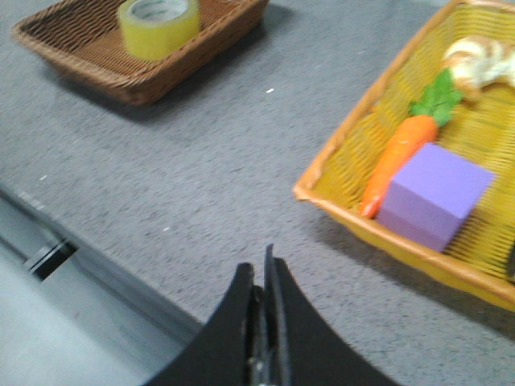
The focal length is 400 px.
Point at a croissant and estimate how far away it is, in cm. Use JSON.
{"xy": [478, 60], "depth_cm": 44.6}
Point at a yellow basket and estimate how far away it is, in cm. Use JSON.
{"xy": [479, 133], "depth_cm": 44.0}
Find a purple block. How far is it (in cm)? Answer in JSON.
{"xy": [435, 190], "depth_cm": 31.0}
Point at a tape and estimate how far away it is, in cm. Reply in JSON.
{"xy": [156, 27], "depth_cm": 51.5}
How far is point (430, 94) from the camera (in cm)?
42.9
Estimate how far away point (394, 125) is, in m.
0.428
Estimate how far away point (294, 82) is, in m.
0.537
